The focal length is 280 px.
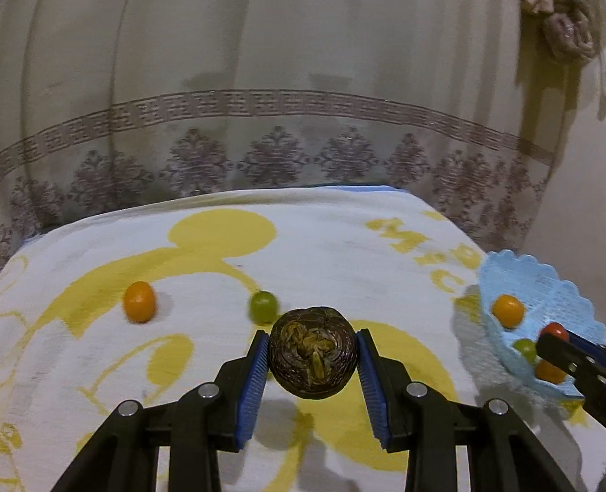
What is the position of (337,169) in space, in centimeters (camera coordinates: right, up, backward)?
(7.4, 16.6, -58.4)

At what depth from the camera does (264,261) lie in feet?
1.085

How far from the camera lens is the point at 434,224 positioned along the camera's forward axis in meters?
0.428

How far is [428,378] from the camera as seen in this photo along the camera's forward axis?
0.686 ft

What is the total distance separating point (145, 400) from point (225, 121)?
1.443 ft

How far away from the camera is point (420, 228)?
15.96 inches

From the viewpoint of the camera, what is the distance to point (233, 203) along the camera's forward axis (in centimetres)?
45.0

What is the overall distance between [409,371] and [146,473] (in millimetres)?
227

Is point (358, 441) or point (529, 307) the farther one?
point (529, 307)

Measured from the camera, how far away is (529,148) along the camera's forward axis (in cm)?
68.0

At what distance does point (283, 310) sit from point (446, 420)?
0.742ft

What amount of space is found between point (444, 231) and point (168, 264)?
413 millimetres

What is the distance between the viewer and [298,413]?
185 mm

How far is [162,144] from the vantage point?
42.1 cm

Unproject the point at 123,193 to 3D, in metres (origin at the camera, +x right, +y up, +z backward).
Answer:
(-0.336, 0.105, -0.436)

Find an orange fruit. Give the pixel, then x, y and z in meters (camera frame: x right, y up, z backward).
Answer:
[138, 301], at (-0.160, -0.051, -0.231)

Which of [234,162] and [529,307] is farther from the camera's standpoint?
[234,162]

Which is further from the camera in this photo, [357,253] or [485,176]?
[485,176]

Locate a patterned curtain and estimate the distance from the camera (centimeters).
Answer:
[270,104], 44.8 centimeters

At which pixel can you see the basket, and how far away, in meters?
(541, 285), 0.271 meters

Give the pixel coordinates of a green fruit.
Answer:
[262,306]

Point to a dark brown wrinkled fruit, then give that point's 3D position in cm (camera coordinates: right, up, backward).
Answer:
(313,358), at (0.4, -4.1, -9.6)
